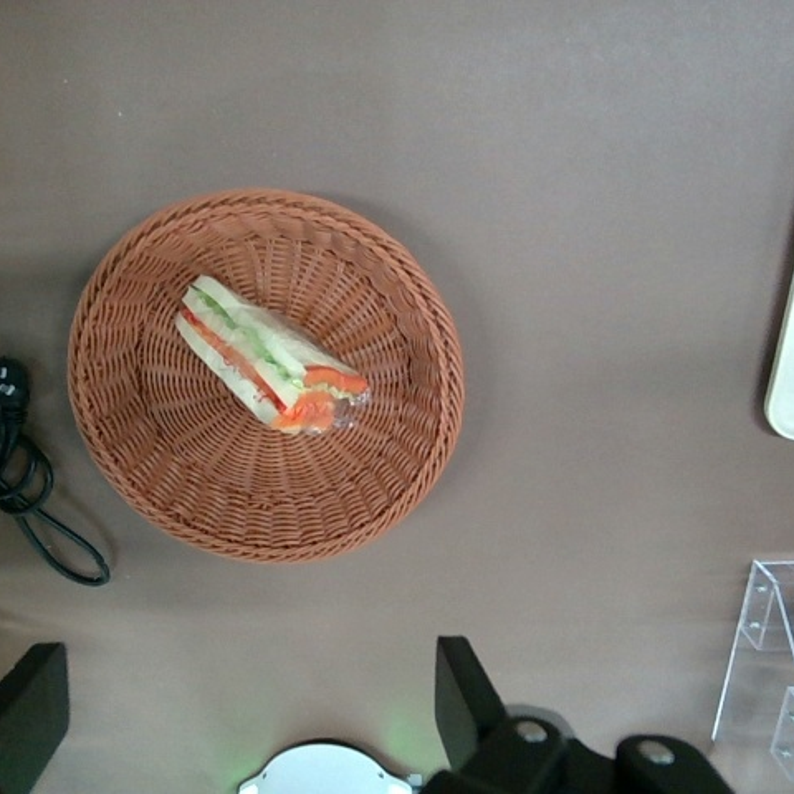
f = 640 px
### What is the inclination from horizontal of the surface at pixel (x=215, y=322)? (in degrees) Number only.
54

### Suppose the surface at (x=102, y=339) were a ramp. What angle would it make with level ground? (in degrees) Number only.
59

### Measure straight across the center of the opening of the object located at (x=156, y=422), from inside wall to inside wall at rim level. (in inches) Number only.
10.7

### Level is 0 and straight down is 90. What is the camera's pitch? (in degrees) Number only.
69

